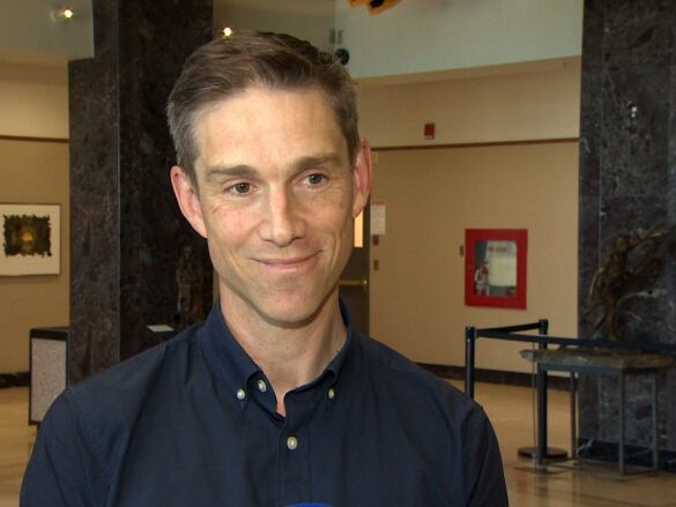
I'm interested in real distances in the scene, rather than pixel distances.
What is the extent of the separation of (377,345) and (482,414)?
189 mm

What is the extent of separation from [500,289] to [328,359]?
15.1 meters

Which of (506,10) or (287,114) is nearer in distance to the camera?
(287,114)

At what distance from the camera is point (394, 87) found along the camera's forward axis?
17.8m

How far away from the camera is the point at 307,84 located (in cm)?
187

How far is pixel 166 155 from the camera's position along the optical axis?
1188 cm

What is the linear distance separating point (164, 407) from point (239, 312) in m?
0.17

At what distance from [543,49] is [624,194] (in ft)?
7.04

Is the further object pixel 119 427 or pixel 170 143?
pixel 170 143

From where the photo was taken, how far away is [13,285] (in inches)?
649

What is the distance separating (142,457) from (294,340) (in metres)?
0.27

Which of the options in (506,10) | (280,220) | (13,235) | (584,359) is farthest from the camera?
(13,235)

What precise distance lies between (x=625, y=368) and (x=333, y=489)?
8.85m

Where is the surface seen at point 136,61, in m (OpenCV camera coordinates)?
(-1.73, -1.66, 11.72)

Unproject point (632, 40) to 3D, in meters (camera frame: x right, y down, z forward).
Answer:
(2.38, -1.72, 11.11)

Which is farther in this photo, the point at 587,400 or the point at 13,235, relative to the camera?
the point at 13,235

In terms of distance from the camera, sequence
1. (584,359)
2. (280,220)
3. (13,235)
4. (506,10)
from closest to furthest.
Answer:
1. (280,220)
2. (584,359)
3. (506,10)
4. (13,235)

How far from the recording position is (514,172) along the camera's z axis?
16.7 metres

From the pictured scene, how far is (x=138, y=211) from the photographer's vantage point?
1168cm

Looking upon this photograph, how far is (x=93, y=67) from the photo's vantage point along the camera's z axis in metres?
11.9

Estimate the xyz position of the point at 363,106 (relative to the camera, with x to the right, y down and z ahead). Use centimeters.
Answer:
(34, -195, 1818)

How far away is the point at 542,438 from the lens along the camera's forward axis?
11.3 metres

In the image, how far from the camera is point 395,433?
6.48 feet
